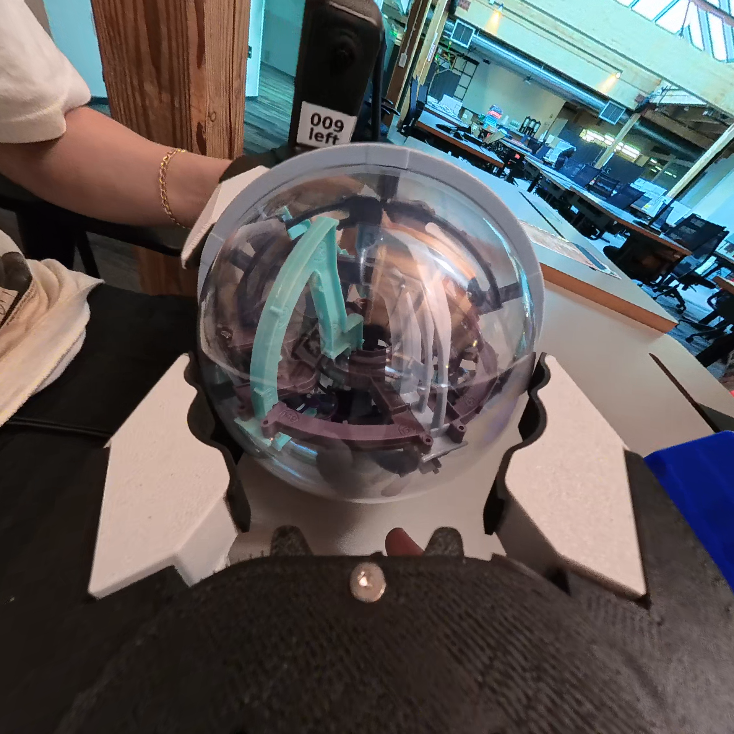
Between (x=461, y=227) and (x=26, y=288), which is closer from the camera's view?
(x=461, y=227)

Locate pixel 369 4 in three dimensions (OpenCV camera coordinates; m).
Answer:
(0.001, -0.203, 0.173)

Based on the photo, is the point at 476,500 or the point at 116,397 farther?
the point at 116,397

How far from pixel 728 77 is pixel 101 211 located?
7.91m

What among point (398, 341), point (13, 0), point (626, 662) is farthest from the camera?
point (13, 0)

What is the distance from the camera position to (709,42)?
4.31m

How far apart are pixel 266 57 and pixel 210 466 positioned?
20.071ft

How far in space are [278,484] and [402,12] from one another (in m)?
7.11

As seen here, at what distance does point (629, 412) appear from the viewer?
39.6cm

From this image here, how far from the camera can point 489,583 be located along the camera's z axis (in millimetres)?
49

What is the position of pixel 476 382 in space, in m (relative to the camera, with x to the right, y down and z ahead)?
(0.039, 0.006, 0.110)

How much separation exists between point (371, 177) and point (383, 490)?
0.12m

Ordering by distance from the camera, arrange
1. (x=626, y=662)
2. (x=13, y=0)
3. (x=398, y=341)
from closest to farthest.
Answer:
(x=626, y=662)
(x=398, y=341)
(x=13, y=0)

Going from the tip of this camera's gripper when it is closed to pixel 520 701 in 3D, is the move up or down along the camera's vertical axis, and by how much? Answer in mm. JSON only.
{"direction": "down", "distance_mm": 56}

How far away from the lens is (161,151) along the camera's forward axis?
0.879ft

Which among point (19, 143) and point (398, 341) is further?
point (19, 143)

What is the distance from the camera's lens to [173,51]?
1.600ft

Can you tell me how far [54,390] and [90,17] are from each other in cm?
343.3

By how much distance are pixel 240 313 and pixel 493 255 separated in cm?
9.2

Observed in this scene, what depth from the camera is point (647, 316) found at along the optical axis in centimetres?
70.0

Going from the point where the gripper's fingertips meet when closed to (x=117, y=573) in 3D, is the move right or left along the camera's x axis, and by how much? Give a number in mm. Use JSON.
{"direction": "left", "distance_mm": 44}

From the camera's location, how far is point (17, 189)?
28.7cm

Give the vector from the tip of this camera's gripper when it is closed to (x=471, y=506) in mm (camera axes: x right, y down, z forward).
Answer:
(75, 115, 68)

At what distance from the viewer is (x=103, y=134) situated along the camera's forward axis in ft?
0.84

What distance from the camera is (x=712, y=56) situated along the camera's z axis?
4.37m

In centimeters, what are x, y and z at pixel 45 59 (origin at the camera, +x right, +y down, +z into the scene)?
(-24.6, -23.5, 23.5)

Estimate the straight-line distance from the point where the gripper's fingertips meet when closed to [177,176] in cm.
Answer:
24.9
